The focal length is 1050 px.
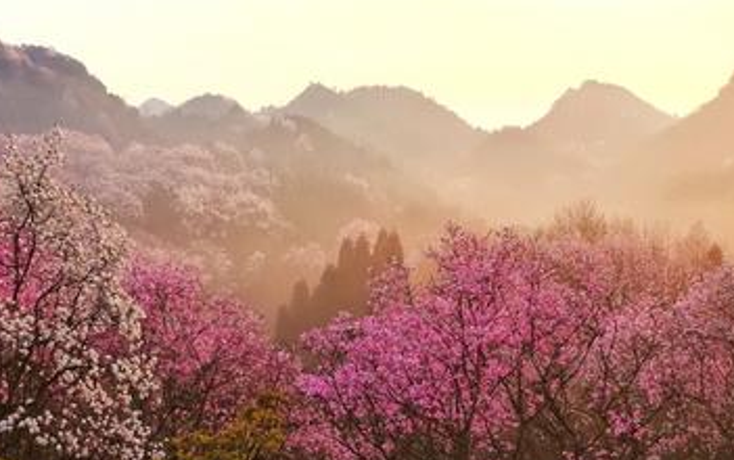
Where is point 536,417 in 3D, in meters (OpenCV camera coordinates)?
(4.77, 5.27, 29.89)

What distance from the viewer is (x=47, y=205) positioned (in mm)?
22081

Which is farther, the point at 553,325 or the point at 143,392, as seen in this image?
the point at 553,325

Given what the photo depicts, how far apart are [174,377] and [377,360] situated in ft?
27.2

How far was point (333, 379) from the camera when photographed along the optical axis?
1192 inches

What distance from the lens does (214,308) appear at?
38901 mm

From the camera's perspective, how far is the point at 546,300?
1164 inches

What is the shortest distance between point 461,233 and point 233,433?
20.0 m

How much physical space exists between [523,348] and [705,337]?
887 centimetres

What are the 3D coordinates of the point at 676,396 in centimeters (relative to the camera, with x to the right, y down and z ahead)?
(920, 494, 3157)

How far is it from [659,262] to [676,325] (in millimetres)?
39163

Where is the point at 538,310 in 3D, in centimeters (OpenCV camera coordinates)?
(473, 222, 2918)

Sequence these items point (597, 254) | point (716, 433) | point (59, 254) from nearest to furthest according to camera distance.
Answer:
point (59, 254), point (716, 433), point (597, 254)

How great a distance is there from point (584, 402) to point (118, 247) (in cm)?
1998

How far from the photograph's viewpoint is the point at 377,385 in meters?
29.5

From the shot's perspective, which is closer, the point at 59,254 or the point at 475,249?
the point at 59,254

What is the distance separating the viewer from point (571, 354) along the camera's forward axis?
113 feet

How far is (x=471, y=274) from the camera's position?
29.0 metres

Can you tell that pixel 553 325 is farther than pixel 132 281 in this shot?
No

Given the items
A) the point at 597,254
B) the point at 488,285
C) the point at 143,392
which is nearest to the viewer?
the point at 143,392

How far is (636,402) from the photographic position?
35.3 m

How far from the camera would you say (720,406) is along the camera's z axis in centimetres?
3568

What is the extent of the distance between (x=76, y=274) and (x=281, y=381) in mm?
19170
